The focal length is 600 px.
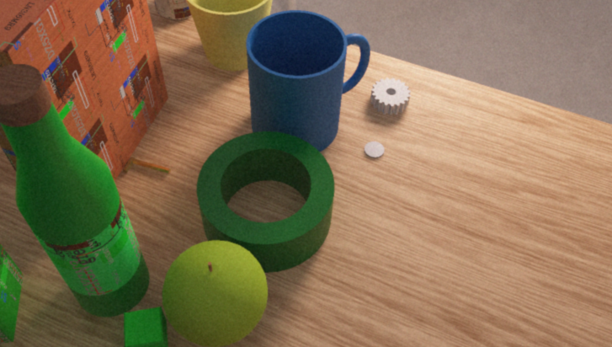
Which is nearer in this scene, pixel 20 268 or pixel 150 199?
pixel 20 268

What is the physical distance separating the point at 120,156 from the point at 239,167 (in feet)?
0.380

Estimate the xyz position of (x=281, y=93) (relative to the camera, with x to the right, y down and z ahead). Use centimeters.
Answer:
(-2.1, -6.8, 50.9)

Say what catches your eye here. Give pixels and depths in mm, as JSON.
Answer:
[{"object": "bottle", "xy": [67, 196], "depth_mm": 357}, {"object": "hex key", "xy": [145, 164], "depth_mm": 562}, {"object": "gear", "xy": [390, 96], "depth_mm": 611}]

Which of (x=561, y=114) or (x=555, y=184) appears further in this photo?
(x=561, y=114)

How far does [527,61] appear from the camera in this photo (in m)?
1.898

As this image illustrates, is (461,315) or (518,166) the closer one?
(461,315)

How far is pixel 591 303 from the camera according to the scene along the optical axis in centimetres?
49.7

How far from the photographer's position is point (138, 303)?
48.4 cm

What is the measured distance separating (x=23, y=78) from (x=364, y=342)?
0.311 metres

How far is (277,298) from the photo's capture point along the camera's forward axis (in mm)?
491

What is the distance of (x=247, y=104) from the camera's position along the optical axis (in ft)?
2.027

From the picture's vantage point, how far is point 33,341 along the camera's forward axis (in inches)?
18.23

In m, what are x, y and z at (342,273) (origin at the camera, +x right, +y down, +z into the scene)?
(0.030, 0.084, 0.506)

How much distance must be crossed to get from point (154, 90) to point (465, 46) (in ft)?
5.043

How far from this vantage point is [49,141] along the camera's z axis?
1.085 ft

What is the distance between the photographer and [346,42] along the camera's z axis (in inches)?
20.46

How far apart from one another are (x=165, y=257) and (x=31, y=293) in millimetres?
110
